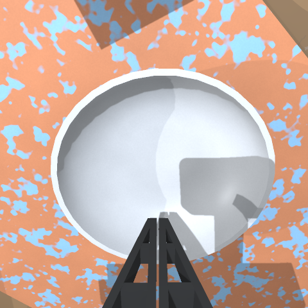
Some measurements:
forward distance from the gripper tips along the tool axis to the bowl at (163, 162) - 39 mm
